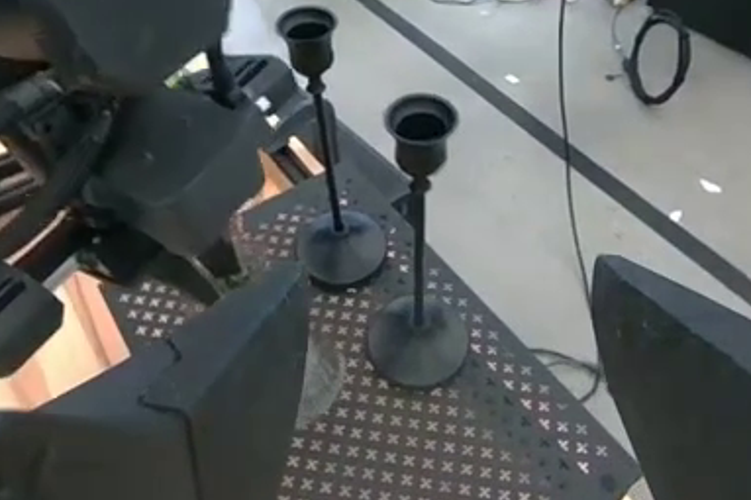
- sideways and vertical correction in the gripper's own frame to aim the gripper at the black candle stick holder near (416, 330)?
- right: 0.1 inches, down: 7.4 inches
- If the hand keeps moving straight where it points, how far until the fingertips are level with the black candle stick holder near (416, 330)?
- roughly 10.3 inches
